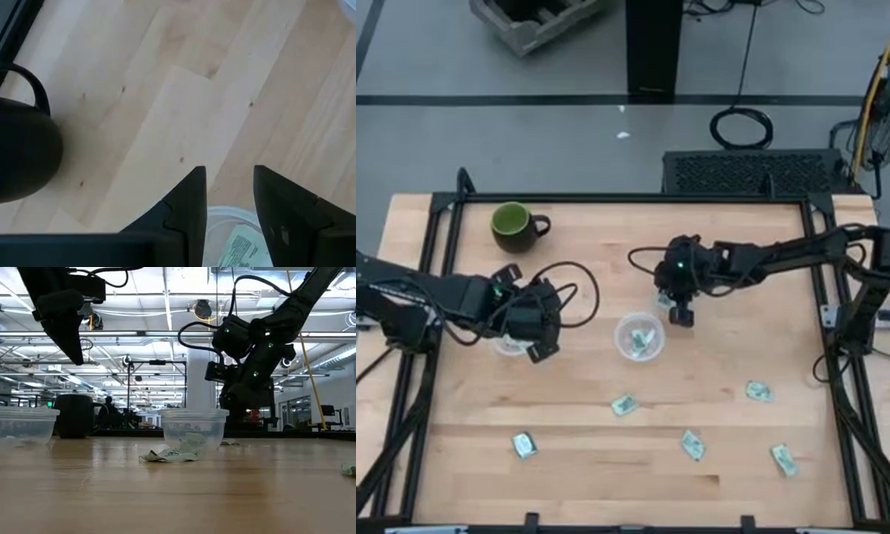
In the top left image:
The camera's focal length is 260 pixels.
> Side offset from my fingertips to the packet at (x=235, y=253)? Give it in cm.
1.7 centimeters right.
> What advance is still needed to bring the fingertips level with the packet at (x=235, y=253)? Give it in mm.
77 millimeters.
